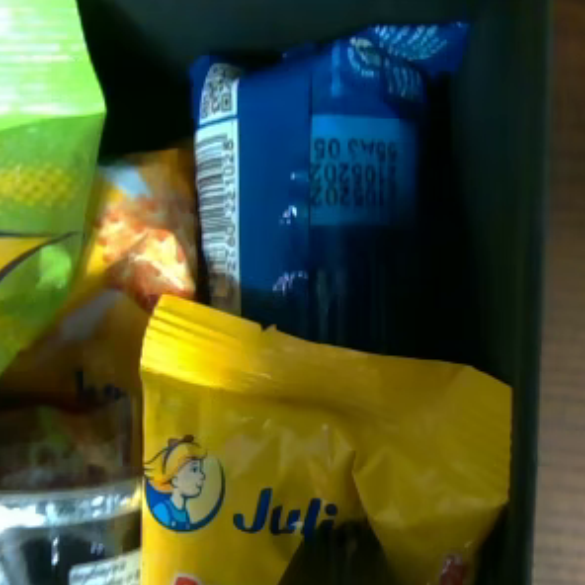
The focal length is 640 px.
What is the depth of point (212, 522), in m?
0.091
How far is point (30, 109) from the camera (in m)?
0.098
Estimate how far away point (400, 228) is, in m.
0.107
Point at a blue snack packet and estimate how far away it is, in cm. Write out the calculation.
Pixel: (311, 121)
Edges: (197, 139), (417, 188)
Apparent span = sqrt((417 - 197)^2 + (188 - 139)^2) = 225 px
Actual span: about 3.8 cm
Distance from the camera = focal length * actual span / apparent span = 640 * 3.8 / 225 = 10.8 cm
